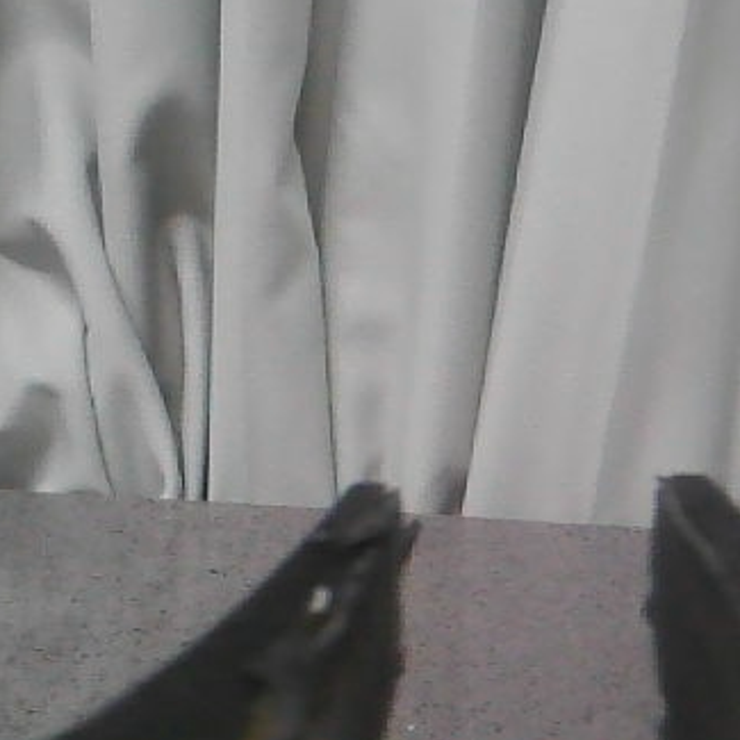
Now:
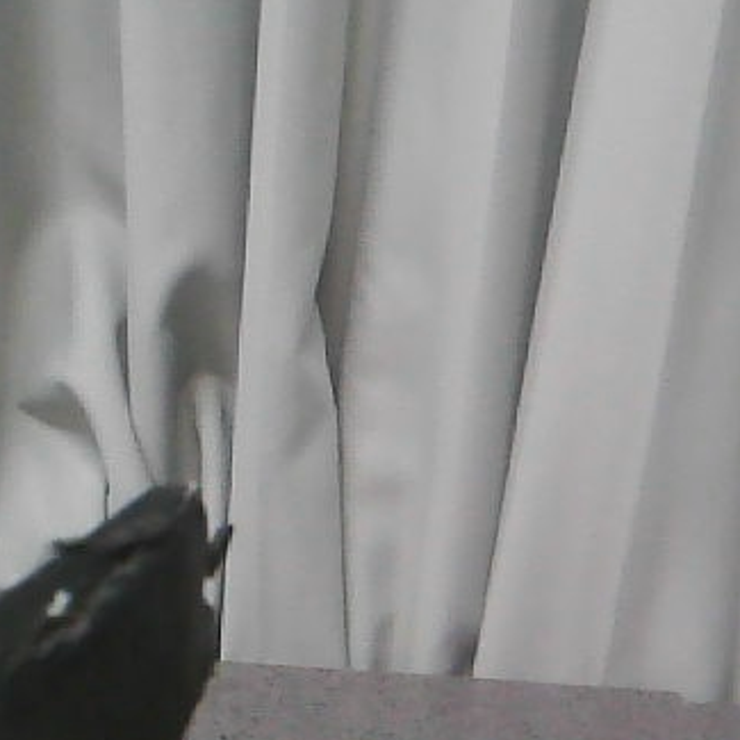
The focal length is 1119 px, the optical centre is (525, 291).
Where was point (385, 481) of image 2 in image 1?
[370, 321]
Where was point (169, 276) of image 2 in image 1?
[140, 111]
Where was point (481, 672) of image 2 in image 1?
[471, 506]
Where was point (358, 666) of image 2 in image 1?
hidden
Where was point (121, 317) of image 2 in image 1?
[91, 154]
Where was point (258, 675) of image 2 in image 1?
[247, 513]
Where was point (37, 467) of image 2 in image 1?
[11, 307]
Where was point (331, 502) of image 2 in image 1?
[315, 343]
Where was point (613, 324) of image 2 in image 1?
[604, 159]
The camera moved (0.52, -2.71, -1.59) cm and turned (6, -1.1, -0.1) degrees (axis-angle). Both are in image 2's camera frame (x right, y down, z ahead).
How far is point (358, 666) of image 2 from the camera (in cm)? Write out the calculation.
In image 1: hidden, so can't triangulate
Estimated depth ≈ 70.3 cm
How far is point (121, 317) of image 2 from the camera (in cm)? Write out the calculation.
In image 1: (91, 154)
Lens distortion: small
Without the rotation = (91, 154) rotated by (-6, 1.1, 0.1) degrees = (119, 272)
Parallax in y = 272 - 317 = -45 px
Pixels from centre = 272 - 291 = -19 px
Depth = (focal length · move down - pixels from centre · move ahead) / parallax = (1119 · (-2.71) - (-19) · (-1.59)) / (-45) = (-3032.49 - 30.21) / (-45) = -3062.7 / (-45) = 68.1 cm
